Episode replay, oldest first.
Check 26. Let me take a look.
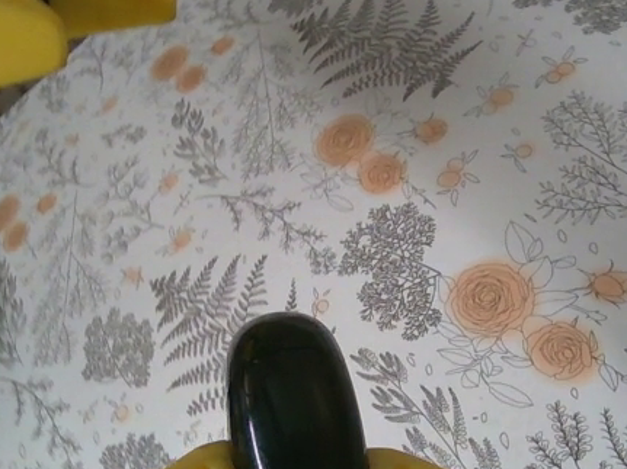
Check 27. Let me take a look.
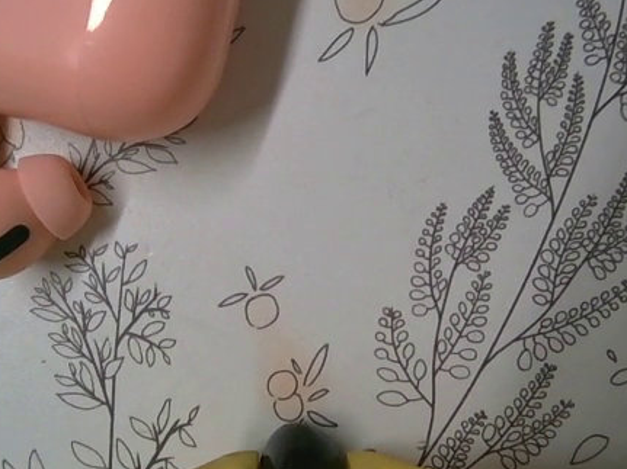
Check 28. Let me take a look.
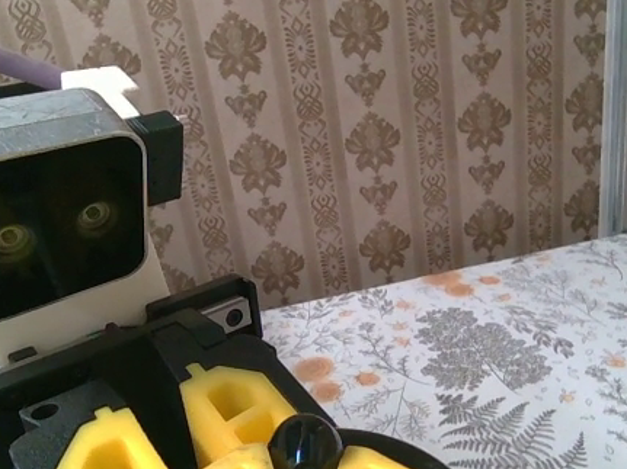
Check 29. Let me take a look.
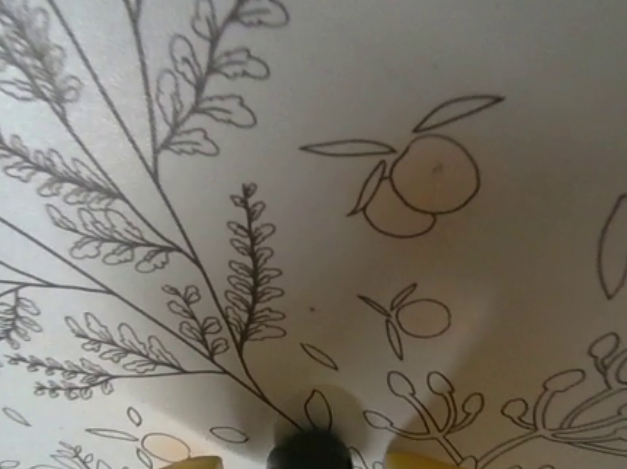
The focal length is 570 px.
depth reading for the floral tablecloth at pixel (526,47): 5 centimeters
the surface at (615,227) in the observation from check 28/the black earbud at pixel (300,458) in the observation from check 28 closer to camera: the black earbud at pixel (300,458) in the observation from check 28
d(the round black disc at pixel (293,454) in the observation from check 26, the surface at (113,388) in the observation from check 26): 32 centimeters
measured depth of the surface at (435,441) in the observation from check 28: 41 centimeters
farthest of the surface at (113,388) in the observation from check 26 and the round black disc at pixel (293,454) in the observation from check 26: the surface at (113,388) in the observation from check 26
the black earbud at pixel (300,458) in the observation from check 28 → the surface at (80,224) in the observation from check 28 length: 7 centimeters
